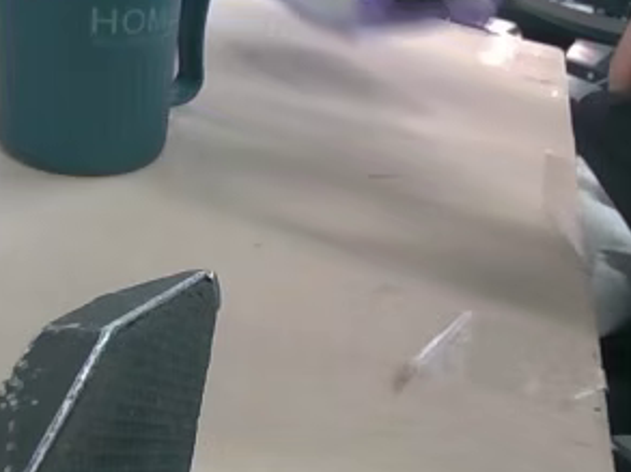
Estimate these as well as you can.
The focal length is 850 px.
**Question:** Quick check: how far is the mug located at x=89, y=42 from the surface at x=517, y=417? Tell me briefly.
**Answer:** 8.7 inches or so.

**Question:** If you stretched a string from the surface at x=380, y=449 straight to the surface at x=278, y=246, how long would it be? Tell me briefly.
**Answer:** I'd say 4.6 inches.

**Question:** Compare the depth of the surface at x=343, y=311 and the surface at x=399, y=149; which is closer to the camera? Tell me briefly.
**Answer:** The surface at x=343, y=311, I think.

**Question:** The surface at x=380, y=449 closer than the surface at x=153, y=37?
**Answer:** Yes.

